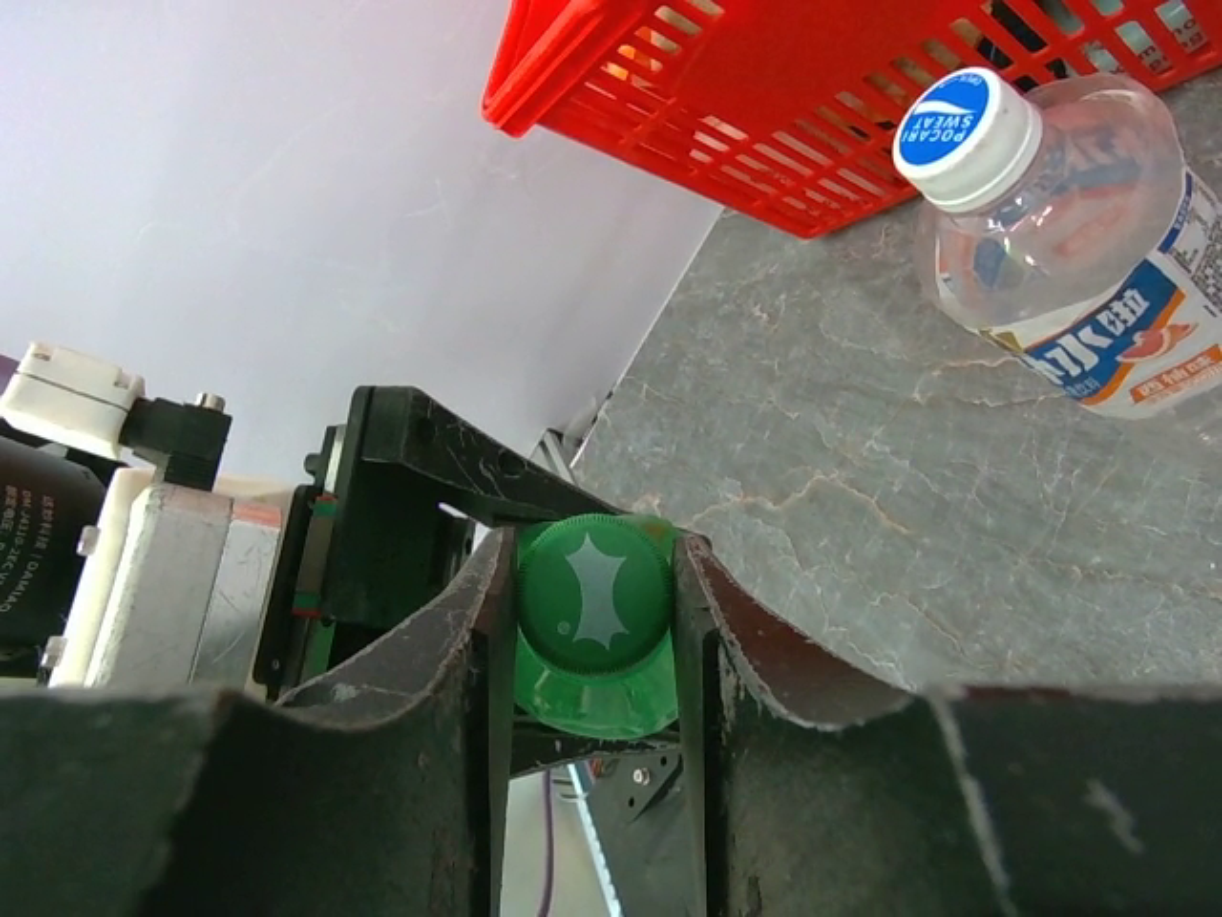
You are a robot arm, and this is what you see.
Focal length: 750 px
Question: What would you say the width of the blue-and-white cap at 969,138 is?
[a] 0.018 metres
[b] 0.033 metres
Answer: [b] 0.033 metres

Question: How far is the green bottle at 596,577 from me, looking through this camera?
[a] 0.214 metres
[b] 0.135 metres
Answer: [b] 0.135 metres

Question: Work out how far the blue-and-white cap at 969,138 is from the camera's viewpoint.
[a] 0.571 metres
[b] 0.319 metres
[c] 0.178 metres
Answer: [c] 0.178 metres

